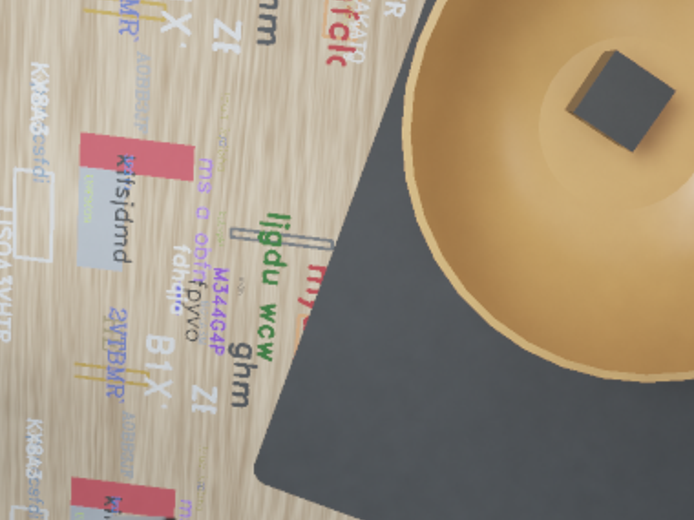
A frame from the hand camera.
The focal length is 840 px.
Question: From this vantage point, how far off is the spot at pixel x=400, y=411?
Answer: 38.6 cm

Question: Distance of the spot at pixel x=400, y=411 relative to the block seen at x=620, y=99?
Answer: 17.0 cm

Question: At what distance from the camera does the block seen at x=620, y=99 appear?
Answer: 31.4 cm

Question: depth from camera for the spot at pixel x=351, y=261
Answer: 37.4 cm

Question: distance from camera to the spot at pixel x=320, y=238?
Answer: 37.4 cm

